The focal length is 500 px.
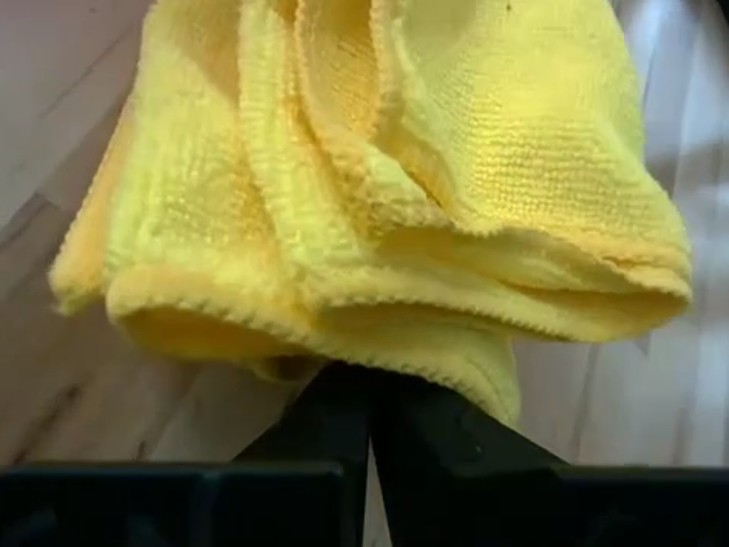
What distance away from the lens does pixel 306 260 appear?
7.1 cm

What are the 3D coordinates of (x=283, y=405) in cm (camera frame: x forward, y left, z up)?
(10.9, 1.8, -2.9)

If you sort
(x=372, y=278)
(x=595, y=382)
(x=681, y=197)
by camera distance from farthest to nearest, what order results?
(x=681, y=197), (x=595, y=382), (x=372, y=278)

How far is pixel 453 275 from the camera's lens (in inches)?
3.16

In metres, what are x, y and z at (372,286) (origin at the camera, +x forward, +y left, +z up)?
(0.073, -0.001, -0.002)

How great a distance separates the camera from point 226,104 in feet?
0.26

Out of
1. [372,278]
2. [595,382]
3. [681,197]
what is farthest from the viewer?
[681,197]

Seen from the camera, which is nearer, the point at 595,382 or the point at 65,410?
the point at 65,410

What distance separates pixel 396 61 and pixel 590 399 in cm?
15.7

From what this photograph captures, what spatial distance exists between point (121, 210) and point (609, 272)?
76mm

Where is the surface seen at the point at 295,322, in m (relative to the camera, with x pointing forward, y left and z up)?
(0.073, 0.010, -0.007)

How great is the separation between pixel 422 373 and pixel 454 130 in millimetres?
41

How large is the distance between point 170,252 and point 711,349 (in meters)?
0.29

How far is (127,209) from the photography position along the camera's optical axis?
0.07m

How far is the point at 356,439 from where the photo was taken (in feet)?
0.21

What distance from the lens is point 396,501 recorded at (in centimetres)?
8.0

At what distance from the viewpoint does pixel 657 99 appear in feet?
0.88

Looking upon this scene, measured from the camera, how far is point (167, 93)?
0.08 metres

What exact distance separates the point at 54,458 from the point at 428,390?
64mm

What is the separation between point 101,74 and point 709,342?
297 mm

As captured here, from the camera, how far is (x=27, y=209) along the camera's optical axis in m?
0.08

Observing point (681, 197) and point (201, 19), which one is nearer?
point (201, 19)

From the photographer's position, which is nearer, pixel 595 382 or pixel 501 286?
pixel 501 286
